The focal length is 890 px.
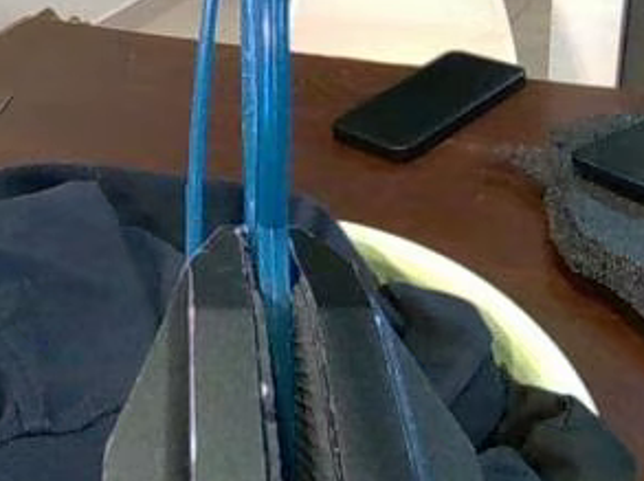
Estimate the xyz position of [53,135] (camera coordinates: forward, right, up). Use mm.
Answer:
(757, -237, 93)

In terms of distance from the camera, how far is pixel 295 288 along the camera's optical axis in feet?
0.305

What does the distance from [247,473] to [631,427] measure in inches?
14.81

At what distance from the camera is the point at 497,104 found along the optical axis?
0.695m

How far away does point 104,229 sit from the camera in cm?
31.5

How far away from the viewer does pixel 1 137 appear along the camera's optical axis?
0.761 m

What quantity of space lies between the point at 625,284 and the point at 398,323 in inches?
7.66

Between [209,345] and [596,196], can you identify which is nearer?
[209,345]

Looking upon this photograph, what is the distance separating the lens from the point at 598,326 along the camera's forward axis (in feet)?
1.561

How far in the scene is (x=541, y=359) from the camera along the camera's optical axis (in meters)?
0.348

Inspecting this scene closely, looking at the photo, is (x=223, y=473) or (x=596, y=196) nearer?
(x=223, y=473)

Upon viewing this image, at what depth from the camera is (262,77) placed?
0.308ft

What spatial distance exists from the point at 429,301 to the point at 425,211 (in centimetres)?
23.4

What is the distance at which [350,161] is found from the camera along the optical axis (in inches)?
25.74

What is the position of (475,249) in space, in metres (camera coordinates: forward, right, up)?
(0.544, 0.088, -0.003)

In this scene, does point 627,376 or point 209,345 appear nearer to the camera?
point 209,345

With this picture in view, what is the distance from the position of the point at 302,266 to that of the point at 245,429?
22 mm

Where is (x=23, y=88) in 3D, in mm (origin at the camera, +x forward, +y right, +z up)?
(841, -297, 150)

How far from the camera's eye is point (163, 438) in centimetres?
7.7

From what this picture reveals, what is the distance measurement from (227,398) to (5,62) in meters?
0.902

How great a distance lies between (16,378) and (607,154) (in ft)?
1.475
